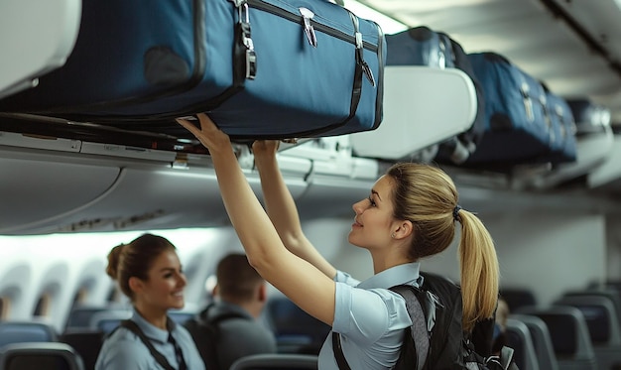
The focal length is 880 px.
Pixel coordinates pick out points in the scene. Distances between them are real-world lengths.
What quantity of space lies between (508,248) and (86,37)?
904 cm

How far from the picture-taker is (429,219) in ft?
8.68

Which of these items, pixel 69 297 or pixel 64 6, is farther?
pixel 69 297

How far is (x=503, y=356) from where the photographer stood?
9.13ft

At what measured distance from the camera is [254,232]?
2395 millimetres

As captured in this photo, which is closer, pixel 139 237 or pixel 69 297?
pixel 139 237

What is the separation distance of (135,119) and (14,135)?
0.36 meters

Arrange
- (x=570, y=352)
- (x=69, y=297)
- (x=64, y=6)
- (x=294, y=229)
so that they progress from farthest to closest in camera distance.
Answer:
1. (x=69, y=297)
2. (x=570, y=352)
3. (x=294, y=229)
4. (x=64, y=6)

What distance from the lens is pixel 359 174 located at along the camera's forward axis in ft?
14.2

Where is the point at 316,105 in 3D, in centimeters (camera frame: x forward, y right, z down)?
(225, 2, -20)

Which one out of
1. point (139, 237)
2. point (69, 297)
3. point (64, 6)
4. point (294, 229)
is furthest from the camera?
point (69, 297)

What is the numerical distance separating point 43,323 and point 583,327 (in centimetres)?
396

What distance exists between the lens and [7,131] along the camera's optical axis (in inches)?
92.0

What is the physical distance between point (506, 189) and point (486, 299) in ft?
14.7

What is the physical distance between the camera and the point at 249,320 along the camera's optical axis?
473 centimetres

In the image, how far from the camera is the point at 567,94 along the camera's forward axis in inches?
329

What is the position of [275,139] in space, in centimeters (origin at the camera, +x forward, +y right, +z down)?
(262, -10, -14)

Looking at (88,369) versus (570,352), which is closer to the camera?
(88,369)

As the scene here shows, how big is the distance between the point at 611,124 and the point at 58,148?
826 centimetres

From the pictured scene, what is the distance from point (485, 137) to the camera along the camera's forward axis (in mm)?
5020

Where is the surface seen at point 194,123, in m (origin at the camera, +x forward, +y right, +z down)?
(2.42, -0.32, -0.17)

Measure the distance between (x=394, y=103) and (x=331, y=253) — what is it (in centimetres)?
412

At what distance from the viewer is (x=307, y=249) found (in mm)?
3150
